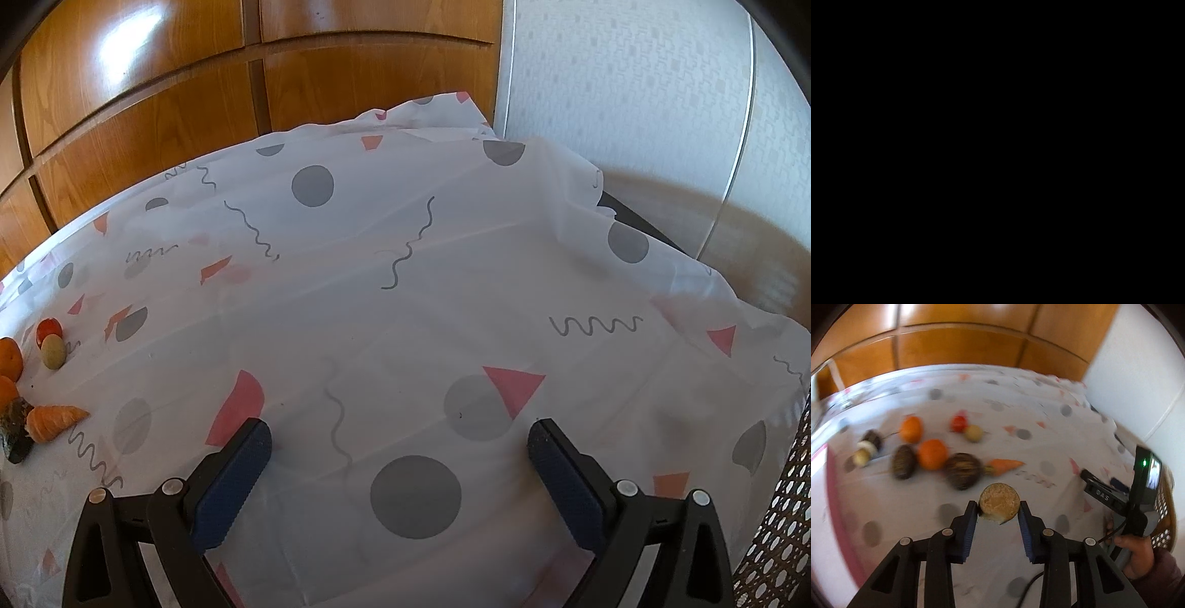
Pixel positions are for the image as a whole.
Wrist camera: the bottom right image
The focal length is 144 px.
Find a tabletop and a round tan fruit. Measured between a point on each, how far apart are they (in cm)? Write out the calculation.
Tabletop: pixel (1044, 449), depth: about 24.6 cm
Round tan fruit: pixel (1000, 503), depth: about 10.5 cm
Difference across the image: about 10.2 cm
Depth difference = 24.6 - 10.5 = 14.1 cm
Distance = sqrt(difference across the image^2 + depth difference^2) = sqrt(10.2^2 + 14.1^2) = 17.4 cm
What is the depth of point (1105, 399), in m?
0.461
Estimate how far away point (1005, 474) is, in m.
0.197
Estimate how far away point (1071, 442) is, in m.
0.282
